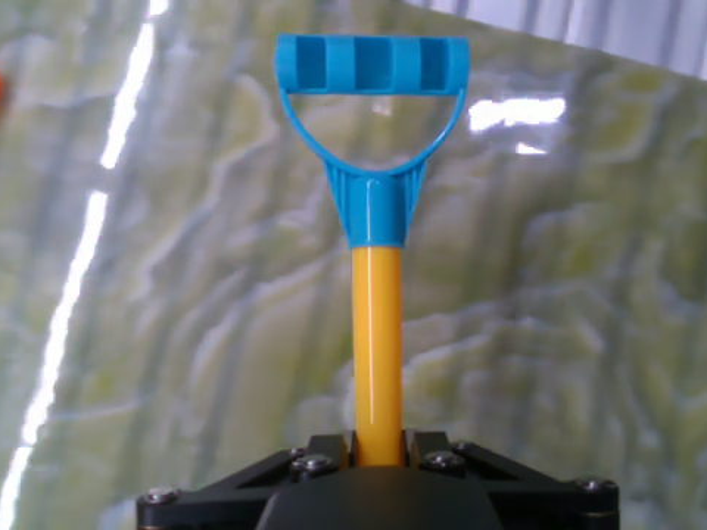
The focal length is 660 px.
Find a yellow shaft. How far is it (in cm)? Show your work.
Pixel: (377, 259)
Opposite edges: (354, 357), (401, 356)
Apparent size = sqrt((401 - 354)^2 + (357 - 356)^2) = 47 px
True size: about 1.1 cm
Depth = focal length * true size / apparent size = 660 * 1.1 / 47 = 15.4 cm
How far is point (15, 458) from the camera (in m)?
0.359
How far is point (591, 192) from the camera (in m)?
0.372
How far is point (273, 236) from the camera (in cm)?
37.0
